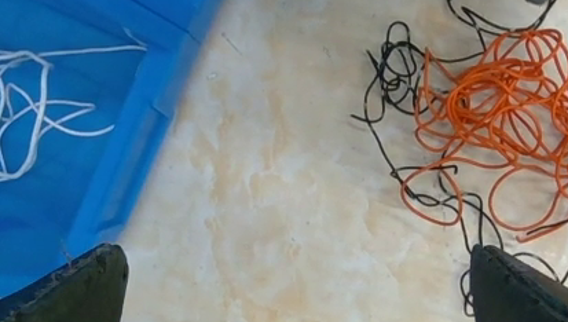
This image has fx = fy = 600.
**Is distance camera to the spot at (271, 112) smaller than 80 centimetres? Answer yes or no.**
Yes

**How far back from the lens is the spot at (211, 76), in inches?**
Approx. 14.0 inches

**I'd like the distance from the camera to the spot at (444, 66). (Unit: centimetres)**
Approx. 33.8 centimetres

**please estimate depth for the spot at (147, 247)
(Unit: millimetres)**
Approx. 357 millimetres

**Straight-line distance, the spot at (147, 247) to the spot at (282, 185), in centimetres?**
Approx. 9.0 centimetres

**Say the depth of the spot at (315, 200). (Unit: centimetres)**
Approx. 34.5 centimetres

